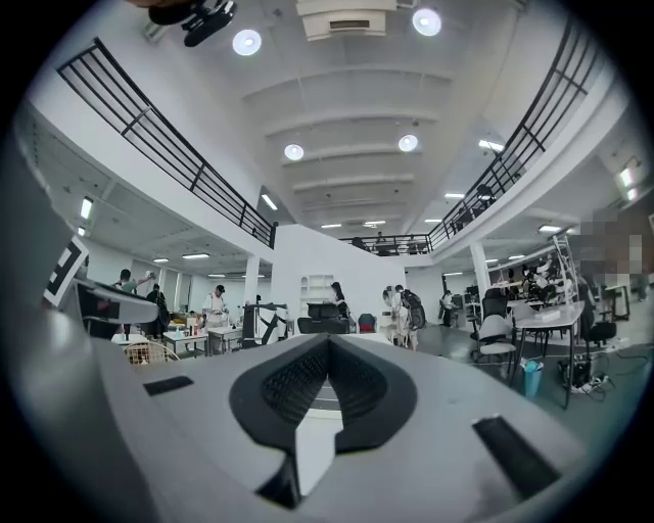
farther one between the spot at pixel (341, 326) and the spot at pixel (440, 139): The spot at pixel (440, 139)
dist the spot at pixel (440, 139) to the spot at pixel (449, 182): 2.28 metres
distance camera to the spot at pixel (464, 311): 4.91 metres
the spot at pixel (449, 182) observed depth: 5.21 metres
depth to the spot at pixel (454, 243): 3.98 metres
